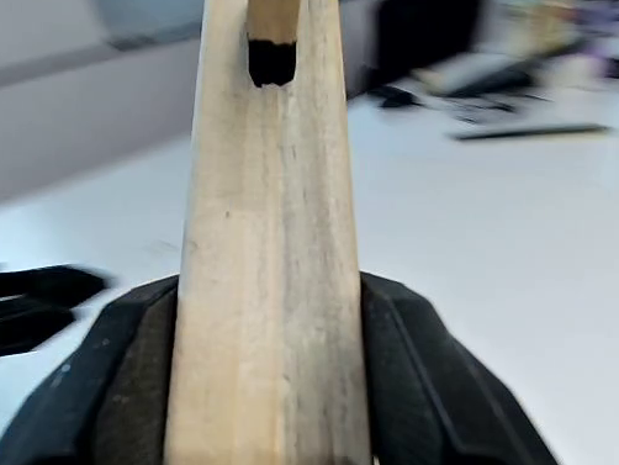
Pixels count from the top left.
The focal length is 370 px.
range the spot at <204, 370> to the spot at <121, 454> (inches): 0.9
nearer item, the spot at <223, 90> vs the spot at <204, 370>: spot at <204, 370>
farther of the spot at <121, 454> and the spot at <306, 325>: spot at <306, 325>
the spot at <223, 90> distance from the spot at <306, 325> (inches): 2.6
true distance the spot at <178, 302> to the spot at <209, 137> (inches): 1.7
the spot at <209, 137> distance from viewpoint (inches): 3.9
